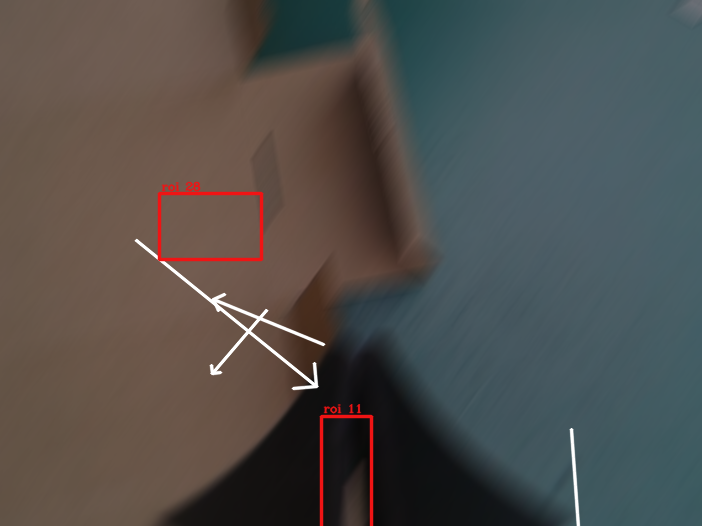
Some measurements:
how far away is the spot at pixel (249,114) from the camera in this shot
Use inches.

16.1

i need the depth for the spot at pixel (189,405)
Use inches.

14.0

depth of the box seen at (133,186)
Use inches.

15.5

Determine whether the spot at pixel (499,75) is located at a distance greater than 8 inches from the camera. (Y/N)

Y.

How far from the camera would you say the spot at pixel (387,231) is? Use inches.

15.2

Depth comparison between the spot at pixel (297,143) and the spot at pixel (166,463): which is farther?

spot at pixel (297,143)

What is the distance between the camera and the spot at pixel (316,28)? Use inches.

16.9

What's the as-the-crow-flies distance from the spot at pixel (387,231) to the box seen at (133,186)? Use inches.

7.3

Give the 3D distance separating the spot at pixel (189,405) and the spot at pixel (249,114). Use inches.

8.3

